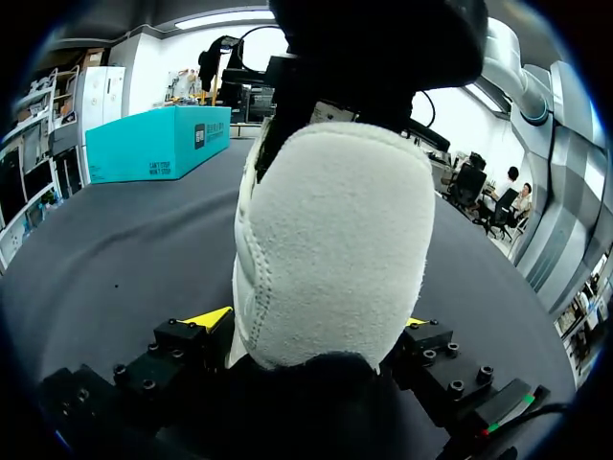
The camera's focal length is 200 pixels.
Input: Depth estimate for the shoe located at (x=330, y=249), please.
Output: 5.1 cm
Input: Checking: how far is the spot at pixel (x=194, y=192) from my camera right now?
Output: 27.5 cm
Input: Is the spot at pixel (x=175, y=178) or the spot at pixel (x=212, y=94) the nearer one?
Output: The spot at pixel (x=175, y=178)
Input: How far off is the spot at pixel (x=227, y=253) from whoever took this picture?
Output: 17.5 cm
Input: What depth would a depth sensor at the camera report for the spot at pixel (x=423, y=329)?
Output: 6.8 cm
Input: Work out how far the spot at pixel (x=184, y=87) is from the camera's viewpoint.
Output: 211.2 cm
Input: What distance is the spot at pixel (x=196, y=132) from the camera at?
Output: 34.7 cm
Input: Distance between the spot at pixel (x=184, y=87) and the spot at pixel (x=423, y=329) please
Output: 366.4 cm
